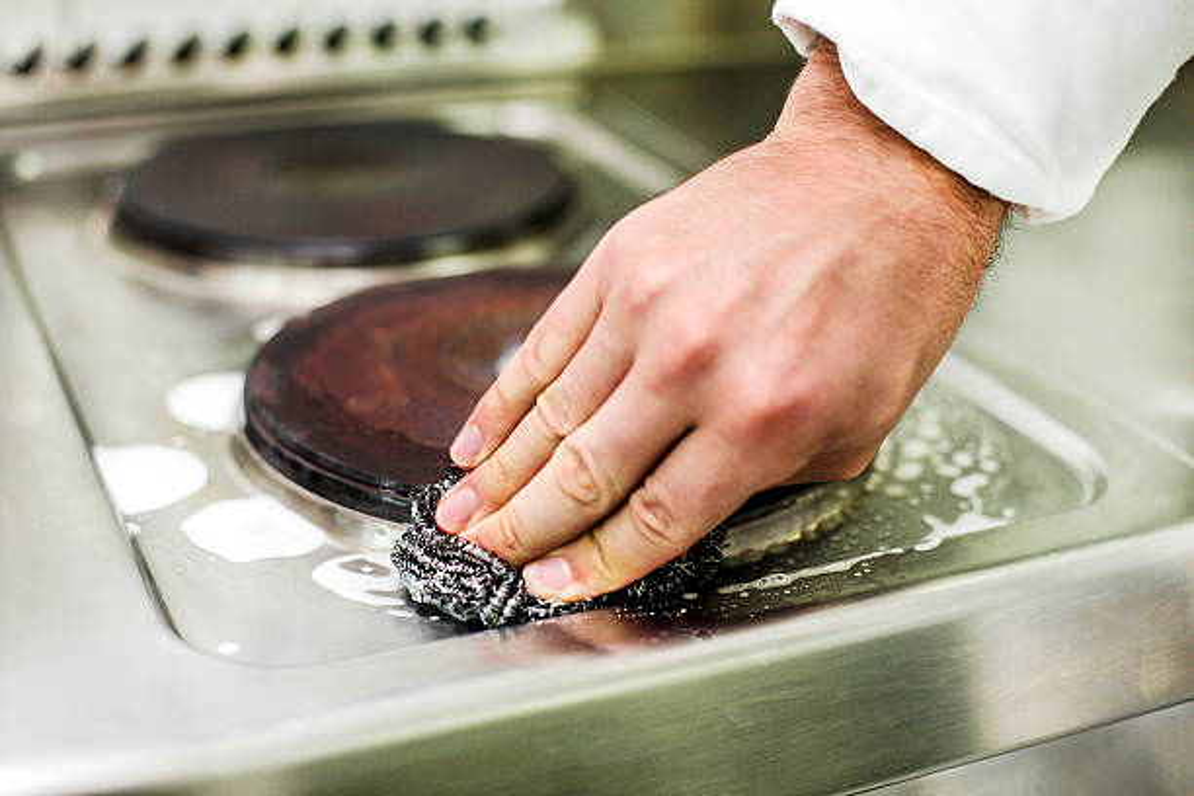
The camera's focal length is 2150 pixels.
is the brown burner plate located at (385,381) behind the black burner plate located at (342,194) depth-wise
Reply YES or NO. NO
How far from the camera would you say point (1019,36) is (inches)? 22.8 in
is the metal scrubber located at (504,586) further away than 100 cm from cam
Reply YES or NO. NO
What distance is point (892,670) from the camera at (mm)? 565 mm
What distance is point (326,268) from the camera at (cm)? 79.1 cm
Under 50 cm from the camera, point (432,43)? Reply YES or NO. NO
